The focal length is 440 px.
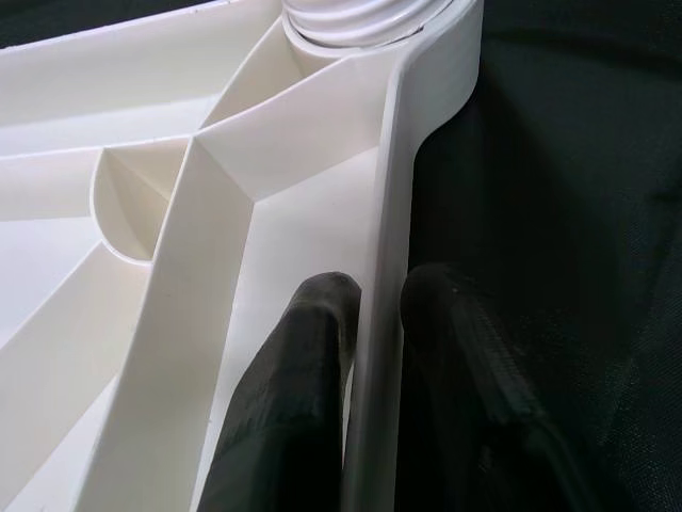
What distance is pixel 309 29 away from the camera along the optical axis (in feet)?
0.364

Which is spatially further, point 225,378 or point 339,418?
point 225,378

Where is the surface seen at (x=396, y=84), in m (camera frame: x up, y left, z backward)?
(0.038, -0.012, -0.096)

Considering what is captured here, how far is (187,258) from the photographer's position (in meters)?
0.106

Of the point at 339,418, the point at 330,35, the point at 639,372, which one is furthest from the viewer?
the point at 330,35

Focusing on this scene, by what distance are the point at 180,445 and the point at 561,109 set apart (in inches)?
5.29

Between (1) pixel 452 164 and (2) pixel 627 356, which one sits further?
(1) pixel 452 164

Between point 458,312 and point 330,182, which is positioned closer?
point 458,312

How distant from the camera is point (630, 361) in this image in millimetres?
84

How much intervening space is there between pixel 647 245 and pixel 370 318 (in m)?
0.066

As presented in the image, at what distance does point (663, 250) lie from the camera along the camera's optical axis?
0.094 meters

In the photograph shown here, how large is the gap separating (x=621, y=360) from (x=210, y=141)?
115 mm

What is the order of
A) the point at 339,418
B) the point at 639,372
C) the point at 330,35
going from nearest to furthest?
the point at 339,418 → the point at 639,372 → the point at 330,35

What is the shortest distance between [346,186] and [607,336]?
7.4 centimetres

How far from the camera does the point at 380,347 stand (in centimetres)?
8.2

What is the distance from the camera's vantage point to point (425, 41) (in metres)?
0.100

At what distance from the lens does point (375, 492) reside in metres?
0.076

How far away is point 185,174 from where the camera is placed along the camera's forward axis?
12.4 cm

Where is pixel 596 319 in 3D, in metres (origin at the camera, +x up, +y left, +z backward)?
(-0.013, -0.052, -0.089)

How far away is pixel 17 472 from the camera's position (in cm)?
10.8

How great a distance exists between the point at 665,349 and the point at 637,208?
34mm

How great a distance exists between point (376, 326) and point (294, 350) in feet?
0.061

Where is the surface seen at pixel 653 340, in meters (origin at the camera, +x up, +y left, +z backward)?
(-0.017, -0.061, -0.086)
